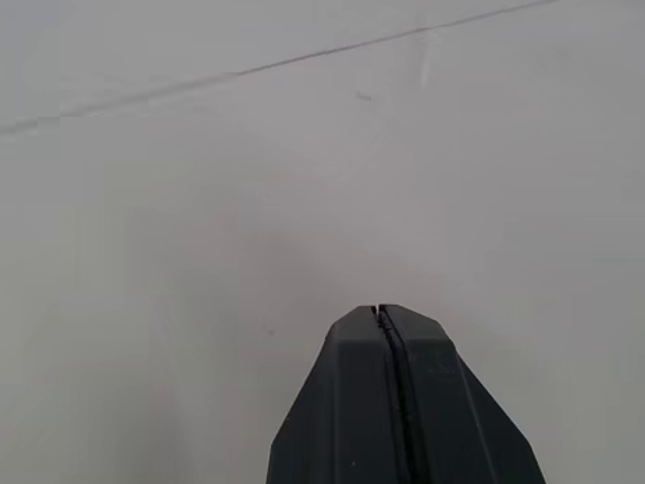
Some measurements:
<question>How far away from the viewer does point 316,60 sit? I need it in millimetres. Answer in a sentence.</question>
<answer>The distance between the lens and point 316,60 is 265 millimetres.</answer>
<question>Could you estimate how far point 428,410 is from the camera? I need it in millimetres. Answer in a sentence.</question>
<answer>The camera is separated from point 428,410 by 63 millimetres.</answer>
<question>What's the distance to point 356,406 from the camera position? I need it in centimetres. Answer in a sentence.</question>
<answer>The depth of point 356,406 is 6.4 centimetres.</answer>
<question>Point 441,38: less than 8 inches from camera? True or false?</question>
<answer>false</answer>
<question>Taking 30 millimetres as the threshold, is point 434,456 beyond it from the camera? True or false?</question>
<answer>true</answer>
